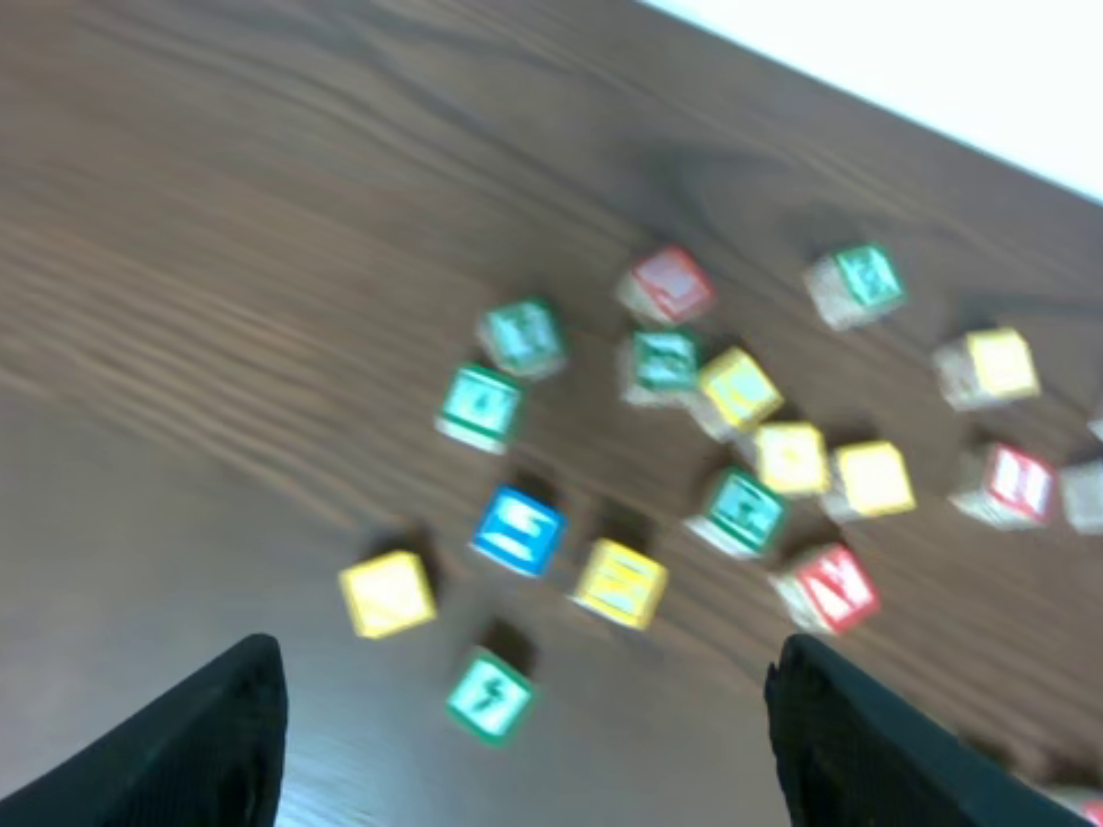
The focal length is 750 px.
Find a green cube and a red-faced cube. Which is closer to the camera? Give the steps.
Green cube: at (488, 701), depth ~ 31.9 cm
Red-faced cube: at (1005, 492), depth ~ 36.6 cm
Compare the depths: 31.9 < 36.6
Answer: green cube
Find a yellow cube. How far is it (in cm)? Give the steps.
Position in the image: (387, 589)
Edges: (350, 606), (426, 581)
Apparent size = sqrt((426 - 350)**2 + (606 - 581)**2) = 80 px
Real size ~ 3.4 cm
Depth = focal length * real size / apparent size = 750 * 3.4 / 80 = 31.9 cm
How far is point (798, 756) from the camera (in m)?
0.087
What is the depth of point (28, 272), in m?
0.370
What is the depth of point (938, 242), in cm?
43.0
